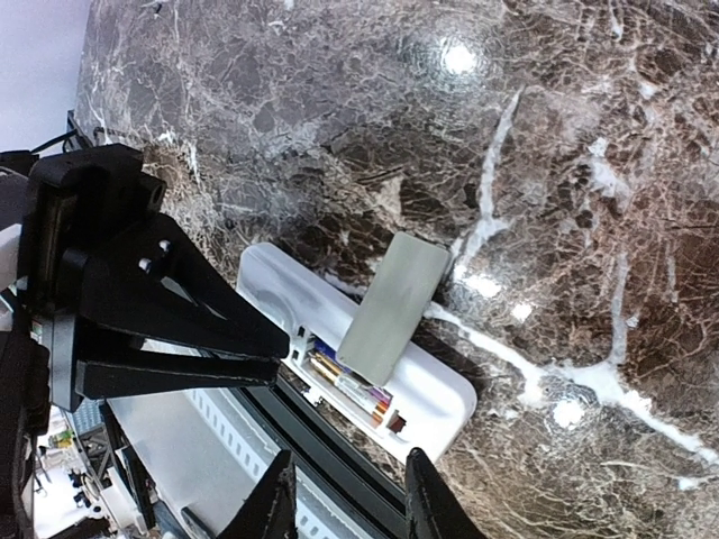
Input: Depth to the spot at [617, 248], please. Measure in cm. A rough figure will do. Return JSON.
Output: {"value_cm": 10}
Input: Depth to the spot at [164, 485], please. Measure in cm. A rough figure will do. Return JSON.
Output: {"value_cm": 50}
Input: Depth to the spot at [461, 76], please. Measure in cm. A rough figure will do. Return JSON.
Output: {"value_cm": 12}
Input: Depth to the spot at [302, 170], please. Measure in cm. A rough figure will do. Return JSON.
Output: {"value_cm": 17}
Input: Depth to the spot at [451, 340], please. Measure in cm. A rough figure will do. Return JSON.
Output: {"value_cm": 14}
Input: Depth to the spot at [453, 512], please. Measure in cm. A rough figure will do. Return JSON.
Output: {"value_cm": 6}
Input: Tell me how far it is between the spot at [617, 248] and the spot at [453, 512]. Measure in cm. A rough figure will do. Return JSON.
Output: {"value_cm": 9}
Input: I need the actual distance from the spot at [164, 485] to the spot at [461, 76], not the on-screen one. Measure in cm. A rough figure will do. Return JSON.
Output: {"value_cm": 65}
